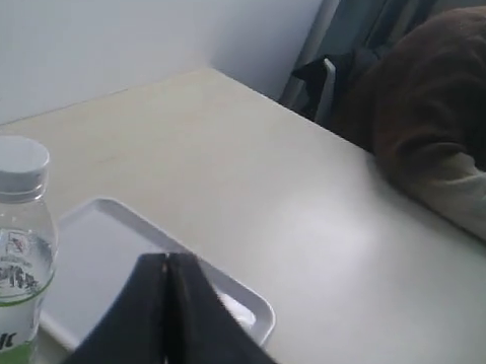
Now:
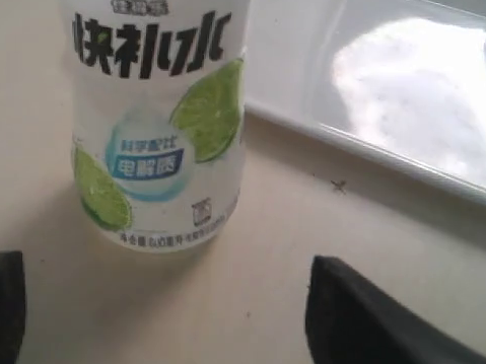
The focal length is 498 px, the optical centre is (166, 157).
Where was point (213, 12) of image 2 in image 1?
[6, 333]
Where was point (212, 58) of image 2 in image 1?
[7, 346]
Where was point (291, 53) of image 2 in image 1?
[102, 302]
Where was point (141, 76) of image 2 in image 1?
out of view
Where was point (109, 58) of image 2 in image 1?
out of view
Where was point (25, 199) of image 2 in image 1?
out of view
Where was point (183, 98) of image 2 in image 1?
out of view
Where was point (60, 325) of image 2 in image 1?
out of view
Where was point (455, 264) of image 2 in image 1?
out of view
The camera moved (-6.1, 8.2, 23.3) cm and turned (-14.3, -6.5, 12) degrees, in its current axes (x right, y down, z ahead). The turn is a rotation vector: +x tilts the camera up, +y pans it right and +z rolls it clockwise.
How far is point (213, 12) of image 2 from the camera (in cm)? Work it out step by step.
Same point in image 1: (6, 333)
Lens distortion: small
Without the rotation = (6, 333) rotated by (14.3, 6.5, -12) degrees = (98, 221)
Disparity in y = 221 - 12 = 209 px
Pixels from centre = 221 - 157 = 64 px
Depth = (focal length * move down - pixels from centre * move ahead) / disparity = (498 * 8.2 - 64 * 23.3) / 209 = (4083.6 - 1491.2) / 209 = 2592.4 / 209 = 12.4 cm
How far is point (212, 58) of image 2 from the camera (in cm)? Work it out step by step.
Same point in image 1: (7, 346)
Lens distortion: small
Without the rotation = (7, 346) rotated by (14.3, 6.5, -12) degrees = (102, 232)
Disparity in y = 232 - 58 = 174 px
Pixels from centre = 232 - 157 = 75 px
Depth = (focal length * move down - pixels from centre * move ahead) / disparity = (498 * 8.2 - 75 * 23.3) / 174 = (4083.6 - 1747.5) / 174 = 2336.1 / 174 = 13.4 cm
